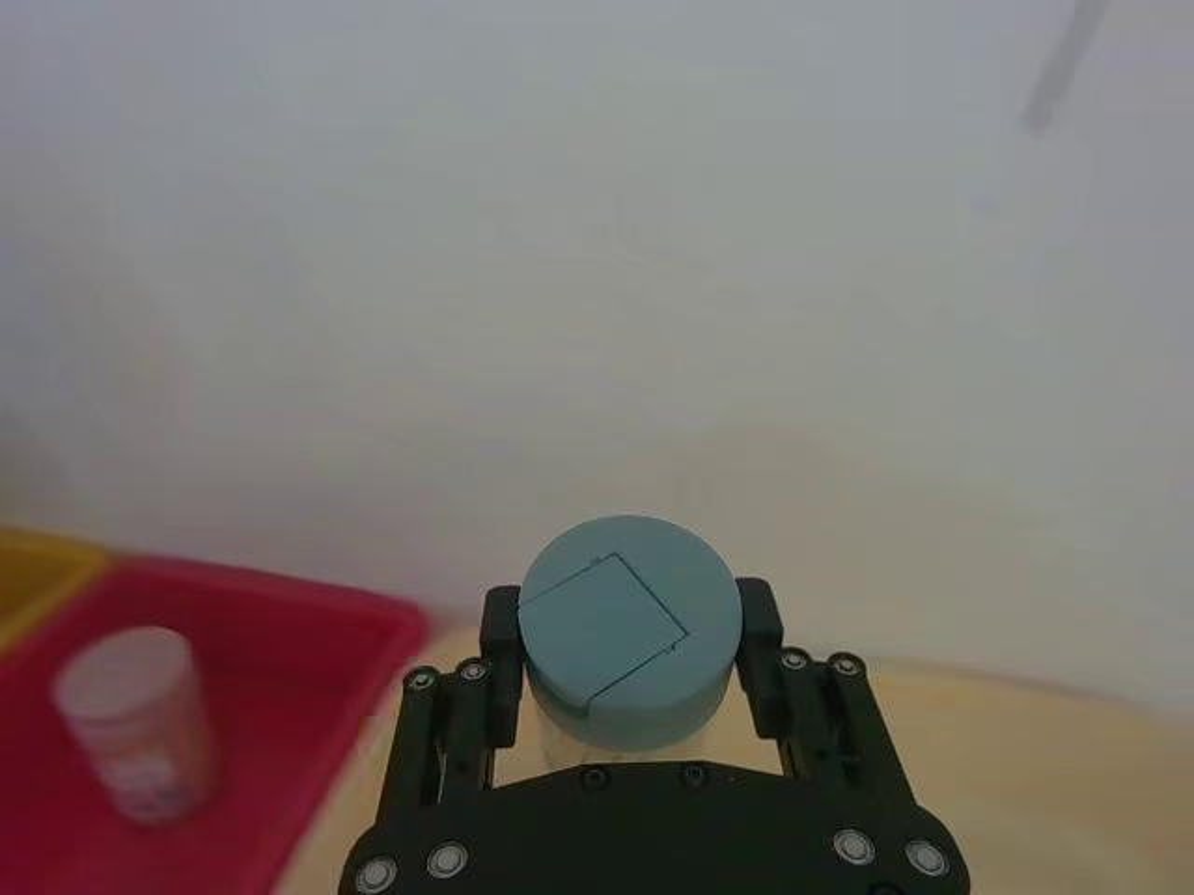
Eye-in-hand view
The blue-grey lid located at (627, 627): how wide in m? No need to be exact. 0.05 m
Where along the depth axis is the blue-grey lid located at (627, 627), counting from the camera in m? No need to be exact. 0.16 m
